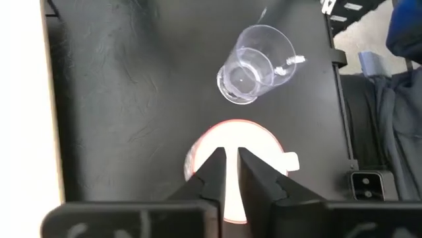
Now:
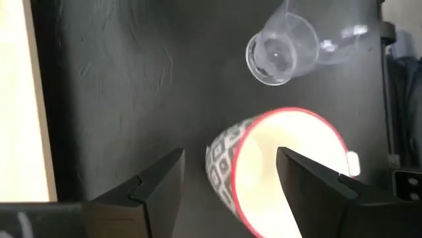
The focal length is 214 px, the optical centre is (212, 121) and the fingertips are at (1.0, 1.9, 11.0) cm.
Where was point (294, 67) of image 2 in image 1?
[256, 89]
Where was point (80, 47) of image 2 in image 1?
[84, 82]
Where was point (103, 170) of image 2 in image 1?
[102, 179]
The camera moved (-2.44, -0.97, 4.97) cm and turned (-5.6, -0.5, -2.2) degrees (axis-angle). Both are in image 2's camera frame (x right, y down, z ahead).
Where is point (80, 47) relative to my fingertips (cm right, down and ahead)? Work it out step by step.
Match in image 1: (84, 82)
Lens distortion: small
Corrected for the turn = (84, 82) rotated by (5.6, 0.5, 2.2) degrees = (85, 55)
Shift in y = 55 - 47 = 8 px, too small to triangulate
Depth by eye ~ 19.8 cm
Right of the camera ~ -12.4 cm
Down from the camera ~ -6.8 cm
Offset = (right, down, depth) - fingertips = (-12.4, -6.8, 19.8) - (1.0, 1.9, 11.0) = (-13.4, -8.7, 8.8) cm
Between the fingers? no
